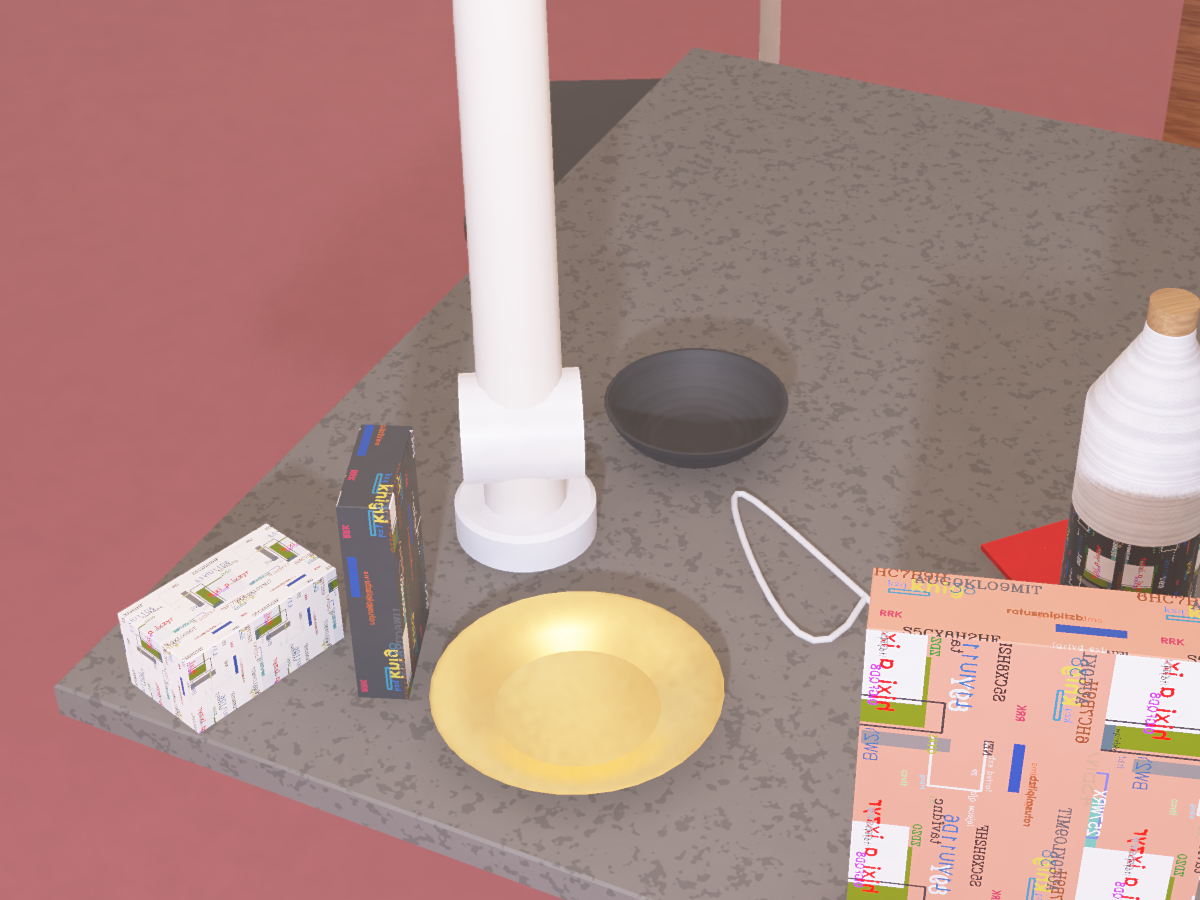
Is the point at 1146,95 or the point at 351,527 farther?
the point at 1146,95

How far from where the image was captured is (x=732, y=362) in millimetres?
1735

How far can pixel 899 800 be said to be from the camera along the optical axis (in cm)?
121.0

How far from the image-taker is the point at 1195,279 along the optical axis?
1.885 meters

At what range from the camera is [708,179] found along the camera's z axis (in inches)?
80.43

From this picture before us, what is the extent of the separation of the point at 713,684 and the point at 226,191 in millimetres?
2418

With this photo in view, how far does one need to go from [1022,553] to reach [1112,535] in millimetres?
228

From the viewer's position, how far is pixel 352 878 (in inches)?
95.47

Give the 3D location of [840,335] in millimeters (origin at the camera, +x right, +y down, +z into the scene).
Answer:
(206, -98, 1825)

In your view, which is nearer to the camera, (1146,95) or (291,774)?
(291,774)

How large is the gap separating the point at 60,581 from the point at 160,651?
1484mm

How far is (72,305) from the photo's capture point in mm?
3399

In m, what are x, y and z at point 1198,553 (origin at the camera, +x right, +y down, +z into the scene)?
(0.385, 0.067, 1.373)

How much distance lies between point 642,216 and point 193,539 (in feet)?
3.790

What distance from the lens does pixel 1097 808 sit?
118.8 cm

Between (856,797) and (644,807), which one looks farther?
(644,807)

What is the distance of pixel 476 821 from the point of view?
138.3 centimetres
